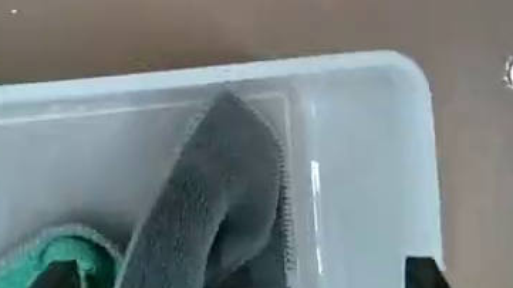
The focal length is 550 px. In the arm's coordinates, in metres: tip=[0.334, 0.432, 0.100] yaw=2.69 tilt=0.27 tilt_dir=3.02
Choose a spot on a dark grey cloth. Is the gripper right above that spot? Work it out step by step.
Dark grey cloth: pixel (212, 251)
Spot straight below the gripper: (220, 211)
Gap right in the image ≈ -0.002 m
Gap up in the image ≈ -0.019 m
Image right, in the arm's axes = (cos(yaw), sin(yaw)) = (cos(2.69), sin(2.69)) = (-0.900, 0.436)
Image up, in the arm's axes = (-sin(yaw), cos(yaw)) = (-0.436, -0.900)
Move = gap right · image right + gap up · image up = -0.002 · (-0.900, 0.436) + (-0.019) · (-0.436, -0.900) = (0.010, 0.016) m
Goal = tip + move = (0.334, 0.432) + (0.010, 0.016) = (0.344, 0.448) m
Length of the move = √(0.010² + 0.016²) = 0.019 m
Lined up (within 0.02 m)? 0.019 < 0.02, so yes
